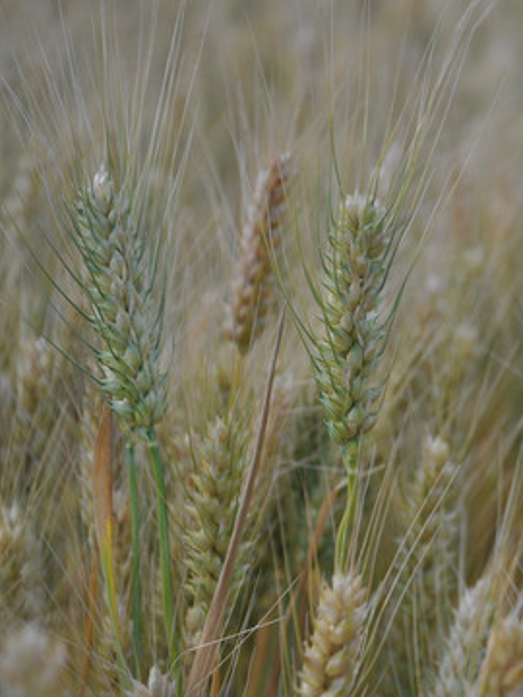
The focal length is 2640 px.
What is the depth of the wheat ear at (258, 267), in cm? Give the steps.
Opposite edges: (278, 156), (239, 355)
Physical size ≈ 6.8 cm
Size in the image = √((278 - 239)² + (355 - 156)²) = 203 px
Depth = focal length · physical size / size in the image = 2640 · 6.8 / 203 = 88.4 cm
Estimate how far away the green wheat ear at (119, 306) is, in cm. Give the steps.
Opposite edges: (104, 170), (147, 441)
Physical size ≈ 8.6 cm
Size in the image = √((147 - 104)² + (441 - 170)²) = 274 px
Depth = focal length · physical size / size in the image = 2640 · 8.6 / 274 = 82.9 cm
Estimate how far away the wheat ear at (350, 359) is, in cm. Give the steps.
Opposite edges: (375, 197), (335, 571)
Physical size ≈ 11.7 cm
Size in the image = √((375 - 335)² + (571 - 197)²) = 376 px
Depth = focal length · physical size / size in the image = 2640 · 11.7 / 376 = 82.1 cm
